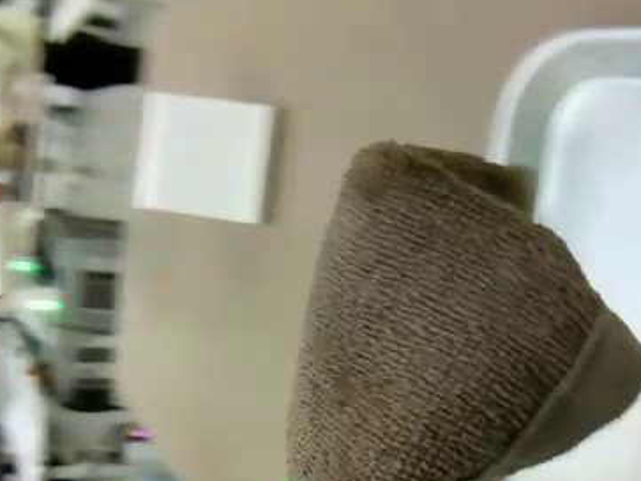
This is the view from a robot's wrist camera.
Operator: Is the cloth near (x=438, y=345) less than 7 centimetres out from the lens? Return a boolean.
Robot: false
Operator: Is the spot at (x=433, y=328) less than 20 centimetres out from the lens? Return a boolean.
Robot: true
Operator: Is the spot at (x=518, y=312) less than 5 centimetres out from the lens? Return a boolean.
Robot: false
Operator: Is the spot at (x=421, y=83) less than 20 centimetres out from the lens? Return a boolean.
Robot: false
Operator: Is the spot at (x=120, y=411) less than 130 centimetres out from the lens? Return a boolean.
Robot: false
